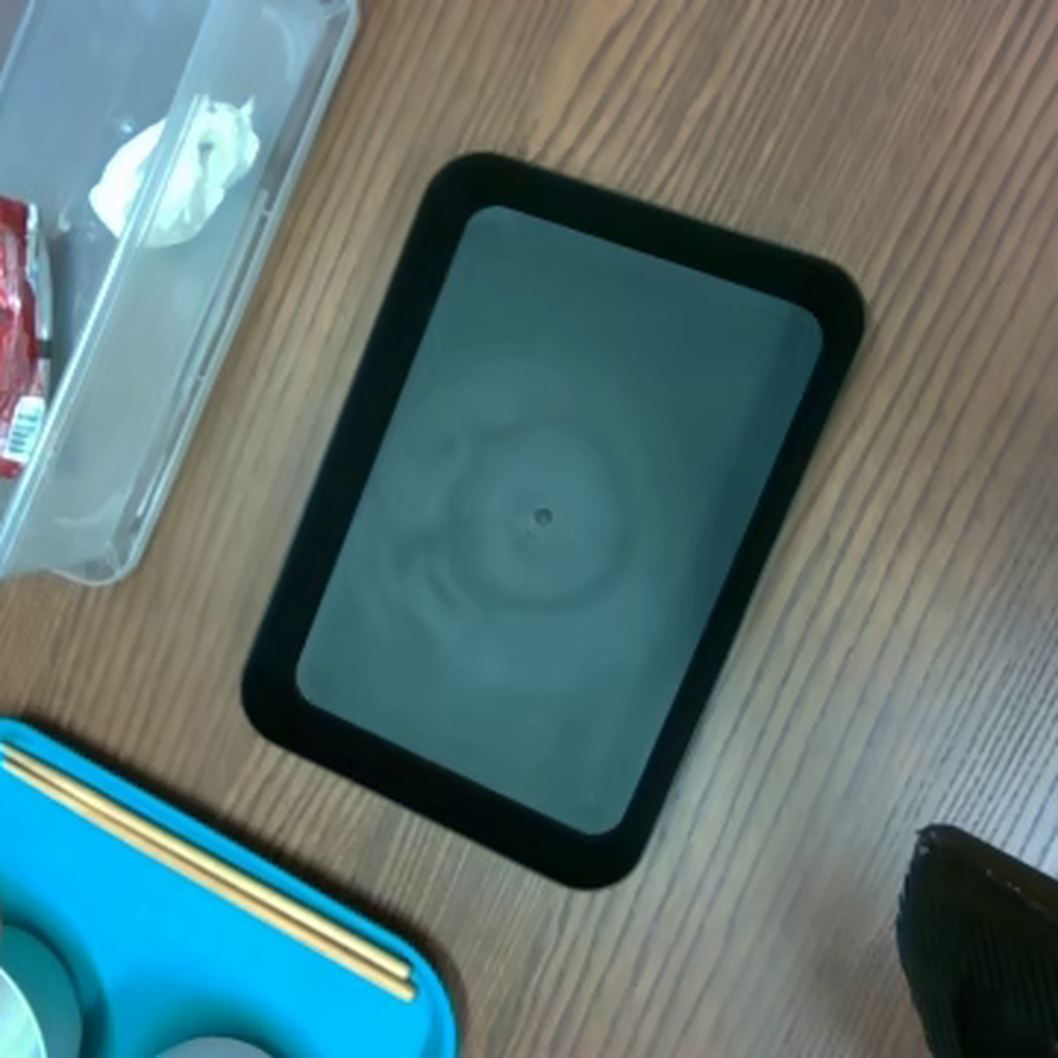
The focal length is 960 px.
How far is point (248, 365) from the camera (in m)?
0.465
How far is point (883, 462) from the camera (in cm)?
39.8
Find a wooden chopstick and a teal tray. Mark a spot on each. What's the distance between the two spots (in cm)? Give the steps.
Wooden chopstick: pixel (204, 868), depth ≈ 46.4 cm
Teal tray: pixel (192, 971), depth ≈ 47.1 cm
Gap across the image ≈ 5.5 cm
Depth gap = 47.1 - 46.4 = 0.7 cm
Total distance = sqrt(gap across the image^2 + depth gap^2) = sqrt(5.5^2 + 0.7^2) = 5.5 cm
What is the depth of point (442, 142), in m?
0.441
